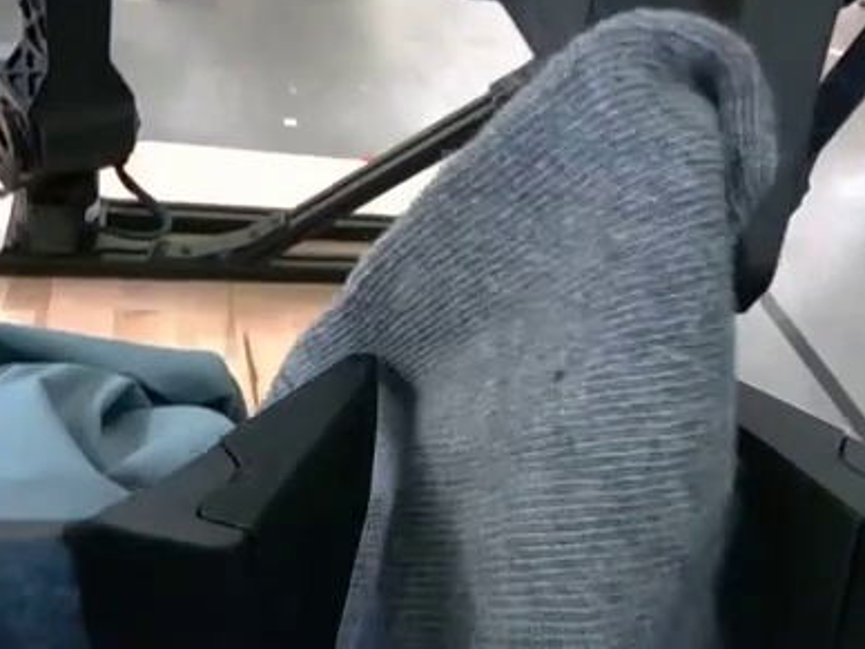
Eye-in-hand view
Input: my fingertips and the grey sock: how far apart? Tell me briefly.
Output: About 3.1 centimetres.
